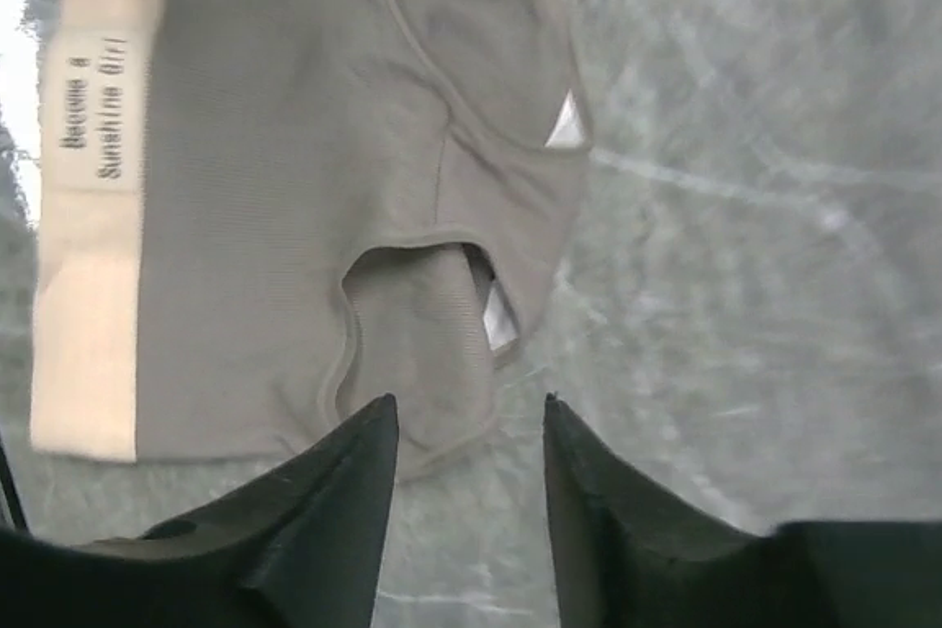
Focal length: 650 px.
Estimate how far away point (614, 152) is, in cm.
33.1
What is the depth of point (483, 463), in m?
0.312
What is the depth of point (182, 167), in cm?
26.2
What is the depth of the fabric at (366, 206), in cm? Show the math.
Real size ≈ 22.8 cm
Edges: (44, 194), (574, 215)
Size in the image = √((574 - 44)² + (215 - 194)²) = 530 px
Depth = focal length · real size / size in the image = 650 · 22.8 / 530 = 28.0 cm
